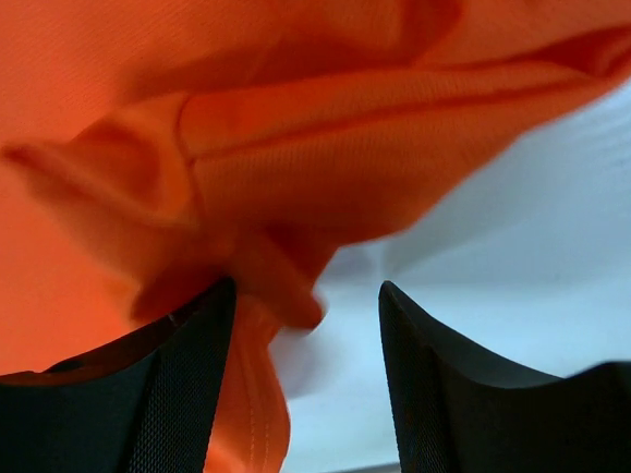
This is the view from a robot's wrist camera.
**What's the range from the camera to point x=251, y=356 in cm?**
15.4 cm

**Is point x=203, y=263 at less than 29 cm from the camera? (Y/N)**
Y

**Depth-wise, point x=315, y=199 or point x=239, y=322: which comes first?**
Point x=315, y=199

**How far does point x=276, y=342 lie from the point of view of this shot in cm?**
18.0 cm

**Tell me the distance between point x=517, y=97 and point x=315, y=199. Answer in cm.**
5.5 cm

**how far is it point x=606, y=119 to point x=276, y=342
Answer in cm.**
13.9 cm

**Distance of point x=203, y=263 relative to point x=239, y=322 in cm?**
2.9 cm

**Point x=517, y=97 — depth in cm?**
9.8 cm

